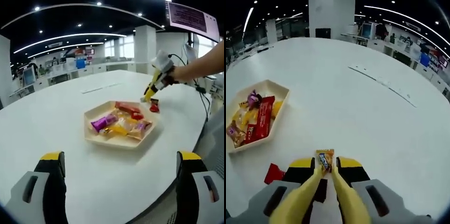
<question>Can you tell if the orange snack packet at (325, 161) is more than 7 cm away from the camera?</question>
<answer>yep</answer>
<question>Measure how far the long red packet at (263, 116) and point (261, 41) are from each other. I need it in cm. Digits only.</question>
<answer>604.9</answer>
<question>which is deeper the long red packet at (263, 116) or the white desk at (365, 116)</question>
<answer>white desk</answer>
<question>From where the camera sits, does point (248, 153) lie nearer than point (310, 181)?</question>
<answer>nope</answer>
<question>From this vantage point, how far off is point (261, 41) (cm)? Digits only.</question>
<answer>299.0</answer>
<question>From this vantage point, how far off is point (263, 151) (cm)? Digits only.</question>
<answer>12.9</answer>
